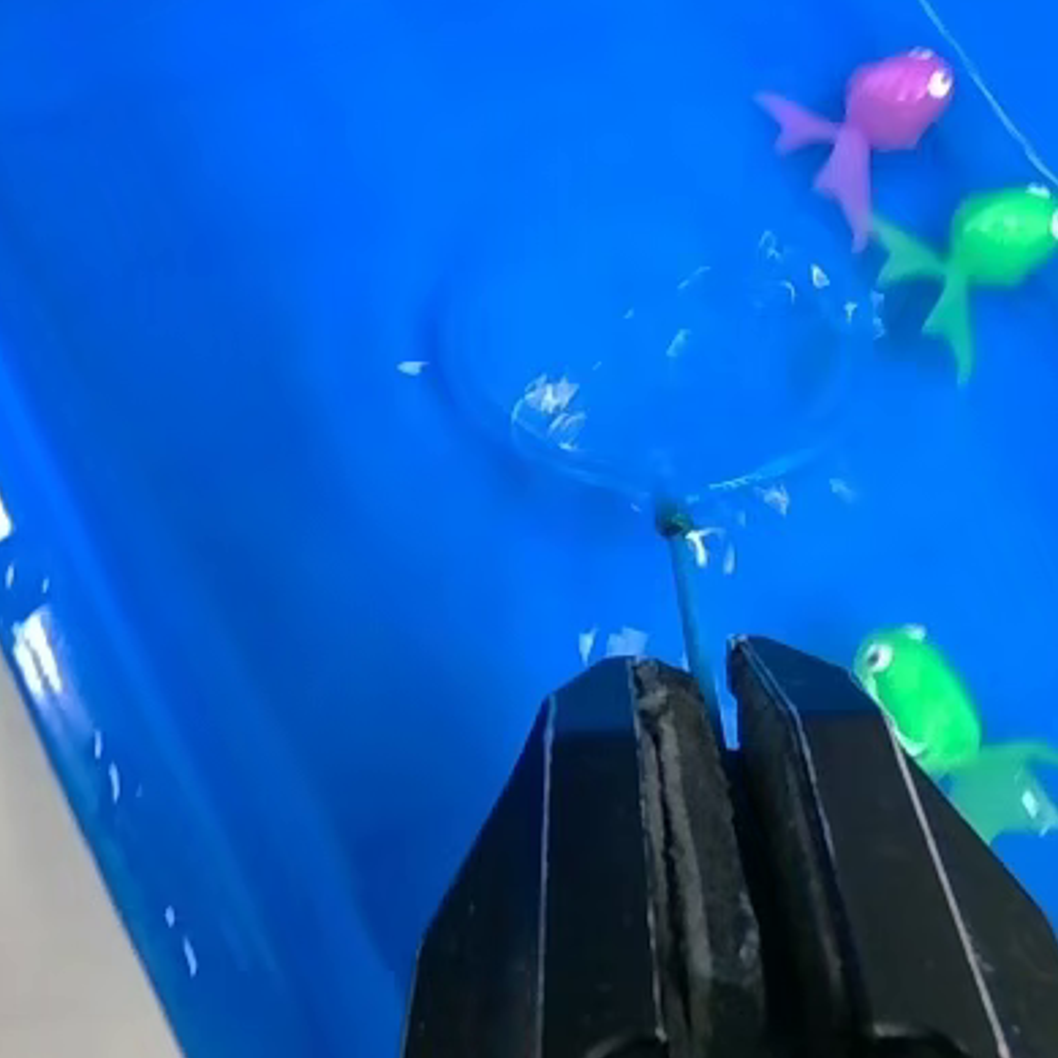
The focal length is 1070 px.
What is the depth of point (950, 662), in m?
0.174
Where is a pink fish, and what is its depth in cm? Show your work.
Position in the image: (898, 96)
Opposite edges: (831, 155), (947, 65)
Span in the image = √((947 − 831)² + (155 − 65)²) = 147 px
True span ≈ 2.5 cm
Depth = focal length × true span ÷ span in the image = 1070 × 2.5 ÷ 147 = 18.2 cm
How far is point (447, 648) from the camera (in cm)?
15.8
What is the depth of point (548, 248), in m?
0.183
